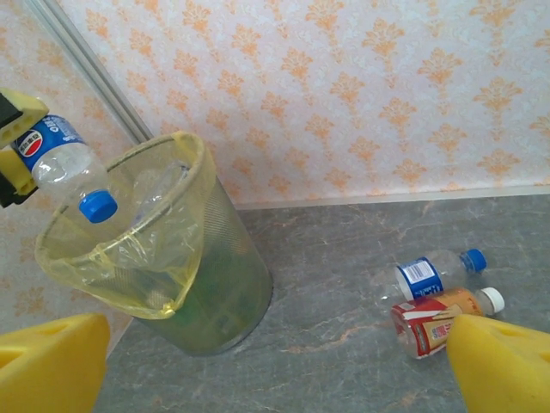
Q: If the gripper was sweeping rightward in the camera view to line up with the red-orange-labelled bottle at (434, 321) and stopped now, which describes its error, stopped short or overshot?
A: stopped short
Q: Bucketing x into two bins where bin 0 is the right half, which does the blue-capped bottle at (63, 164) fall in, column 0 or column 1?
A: column 1
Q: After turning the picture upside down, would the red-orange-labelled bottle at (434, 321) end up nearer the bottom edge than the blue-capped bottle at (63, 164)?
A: no
